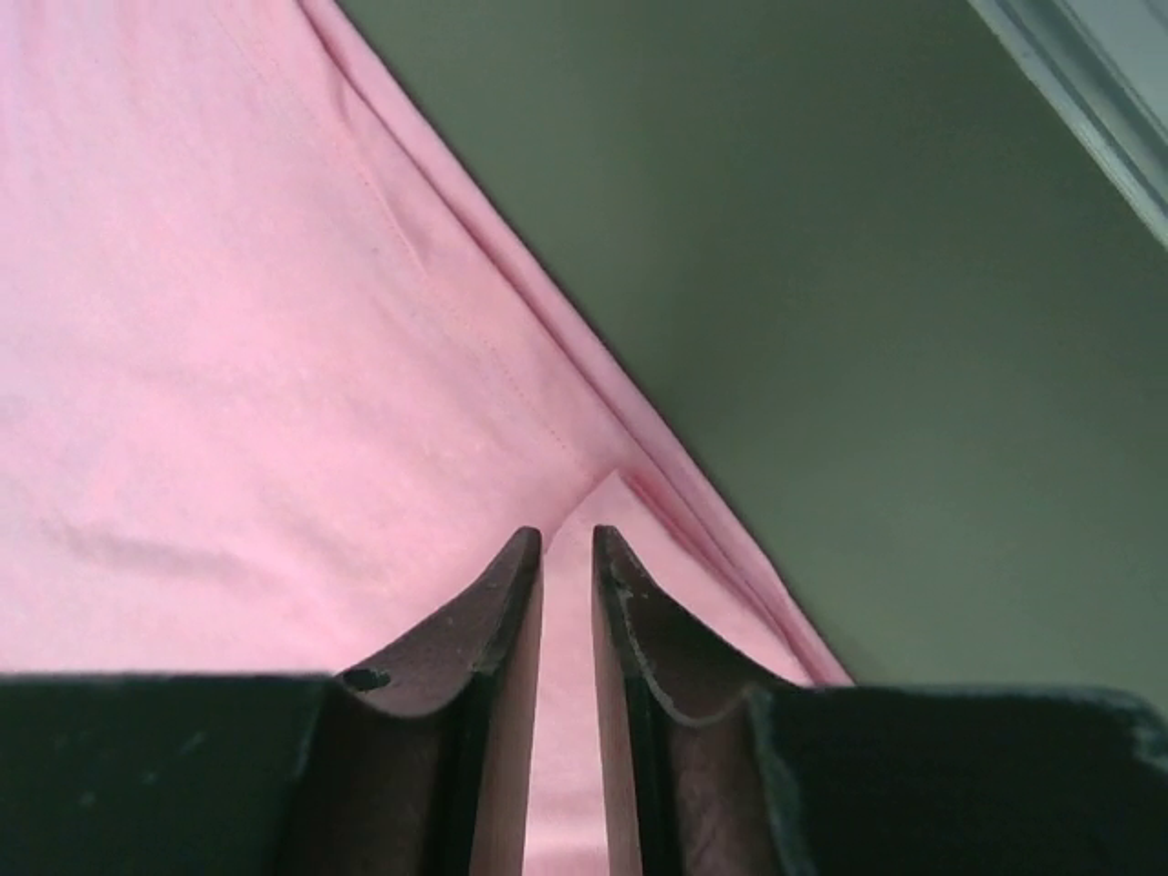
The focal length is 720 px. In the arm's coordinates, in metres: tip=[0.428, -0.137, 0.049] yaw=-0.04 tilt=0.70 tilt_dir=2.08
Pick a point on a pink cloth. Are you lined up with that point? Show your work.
Pink cloth: at (238, 331)
Spot straight below the gripper: (618, 492)
Error right in the image ≈ -0.119 m
Error up in the image ≈ 0.032 m
Image right, in the arm's axes = (cos(yaw), sin(yaw)) = (cos(-0.04), sin(-0.04)) = (0.999, -0.040)
Image up, in the arm's axes = (-sin(yaw), cos(yaw)) = (0.040, 0.999)
Move = error right × image right + error up × image up = -0.119 × (0.999, -0.040) + 0.032 × (0.040, 0.999) = (-0.118, 0.037) m
Target = tip + move = (0.428, -0.137) + (-0.118, 0.037) = (0.310, -0.100) m
Length of the move = √((-0.118)² + 0.037²) = 0.124 m
Lined up (within 0.02 m)? 0.124 ≥ 0.02, so no
